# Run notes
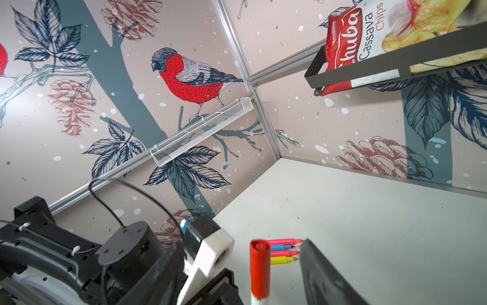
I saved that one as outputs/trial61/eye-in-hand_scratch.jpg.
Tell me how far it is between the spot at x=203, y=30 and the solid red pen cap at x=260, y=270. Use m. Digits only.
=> 0.849
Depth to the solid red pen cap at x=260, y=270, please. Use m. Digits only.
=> 0.133
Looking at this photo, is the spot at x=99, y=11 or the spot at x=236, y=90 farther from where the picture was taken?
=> spot at x=236, y=90
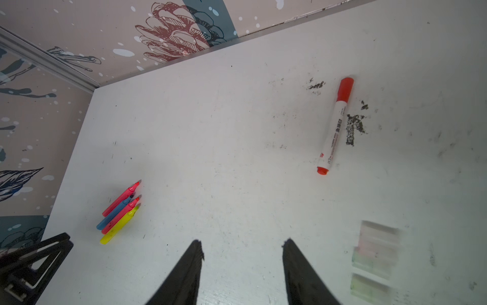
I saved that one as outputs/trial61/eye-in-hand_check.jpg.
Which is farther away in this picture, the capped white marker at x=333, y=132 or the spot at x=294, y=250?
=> capped white marker at x=333, y=132
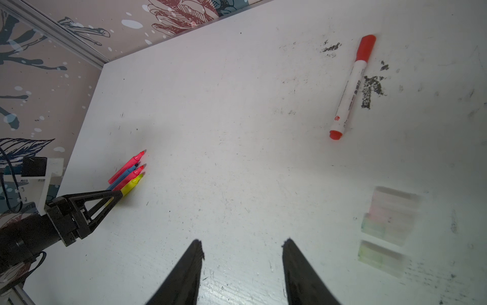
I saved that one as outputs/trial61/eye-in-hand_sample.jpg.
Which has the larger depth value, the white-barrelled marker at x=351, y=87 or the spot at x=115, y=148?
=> spot at x=115, y=148
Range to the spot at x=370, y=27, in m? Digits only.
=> 0.253
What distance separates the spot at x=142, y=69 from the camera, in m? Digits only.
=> 0.513
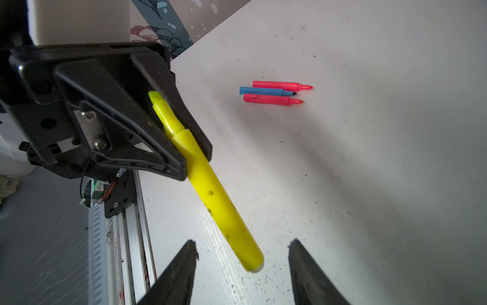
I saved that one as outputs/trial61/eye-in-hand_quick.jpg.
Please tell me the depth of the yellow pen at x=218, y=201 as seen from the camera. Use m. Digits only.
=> 0.096
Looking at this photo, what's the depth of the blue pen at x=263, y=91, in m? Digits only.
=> 0.340
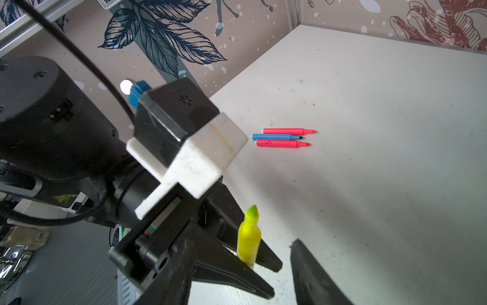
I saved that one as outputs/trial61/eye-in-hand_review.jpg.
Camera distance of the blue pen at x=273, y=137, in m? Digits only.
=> 0.394
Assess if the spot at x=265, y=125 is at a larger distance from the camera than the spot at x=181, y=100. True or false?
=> True.
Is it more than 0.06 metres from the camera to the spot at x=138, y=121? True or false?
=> True.
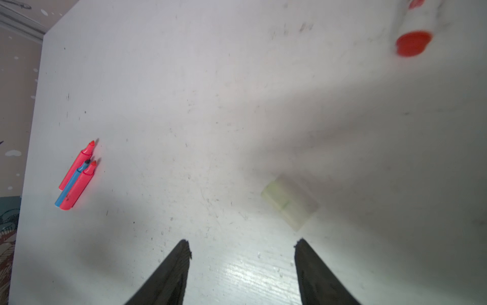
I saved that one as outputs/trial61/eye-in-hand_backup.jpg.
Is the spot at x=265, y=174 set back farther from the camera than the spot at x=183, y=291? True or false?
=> True.
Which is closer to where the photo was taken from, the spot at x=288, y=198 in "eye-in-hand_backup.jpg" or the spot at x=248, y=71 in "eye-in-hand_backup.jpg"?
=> spot at x=288, y=198 in "eye-in-hand_backup.jpg"
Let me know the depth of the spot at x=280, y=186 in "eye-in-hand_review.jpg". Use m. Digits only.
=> 0.342
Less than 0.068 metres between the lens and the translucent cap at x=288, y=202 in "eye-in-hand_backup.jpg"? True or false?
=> False.
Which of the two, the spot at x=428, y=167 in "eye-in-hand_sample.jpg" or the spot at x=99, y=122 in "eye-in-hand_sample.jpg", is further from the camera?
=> spot at x=99, y=122 in "eye-in-hand_sample.jpg"
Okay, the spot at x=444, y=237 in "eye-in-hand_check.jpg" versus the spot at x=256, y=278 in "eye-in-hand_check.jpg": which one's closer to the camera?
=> spot at x=444, y=237 in "eye-in-hand_check.jpg"
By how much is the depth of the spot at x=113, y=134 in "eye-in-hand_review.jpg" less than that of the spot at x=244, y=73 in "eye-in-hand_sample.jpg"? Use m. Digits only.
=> 0.190
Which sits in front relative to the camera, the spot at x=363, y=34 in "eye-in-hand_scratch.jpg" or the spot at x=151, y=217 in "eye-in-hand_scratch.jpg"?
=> spot at x=363, y=34 in "eye-in-hand_scratch.jpg"
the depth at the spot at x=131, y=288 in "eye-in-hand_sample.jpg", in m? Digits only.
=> 0.320
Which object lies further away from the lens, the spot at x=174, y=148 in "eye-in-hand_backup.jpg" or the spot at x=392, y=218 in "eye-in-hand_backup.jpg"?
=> spot at x=174, y=148 in "eye-in-hand_backup.jpg"
